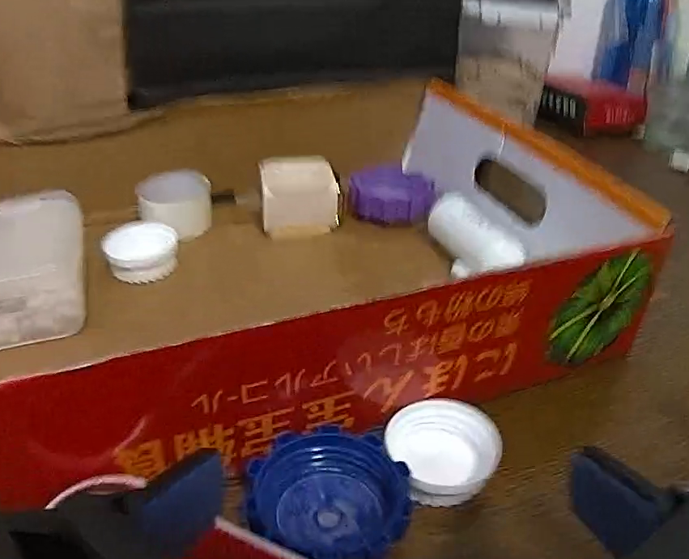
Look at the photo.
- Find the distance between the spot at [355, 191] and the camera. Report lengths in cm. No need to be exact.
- About 36 cm.
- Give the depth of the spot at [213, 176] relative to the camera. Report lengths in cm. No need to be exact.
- About 38 cm.
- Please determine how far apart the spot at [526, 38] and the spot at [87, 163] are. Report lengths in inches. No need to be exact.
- About 15 in.
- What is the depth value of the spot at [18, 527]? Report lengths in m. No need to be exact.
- About 0.08 m.
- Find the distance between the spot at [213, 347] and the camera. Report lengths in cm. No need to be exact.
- About 17 cm.
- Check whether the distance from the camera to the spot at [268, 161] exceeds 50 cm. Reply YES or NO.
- NO.
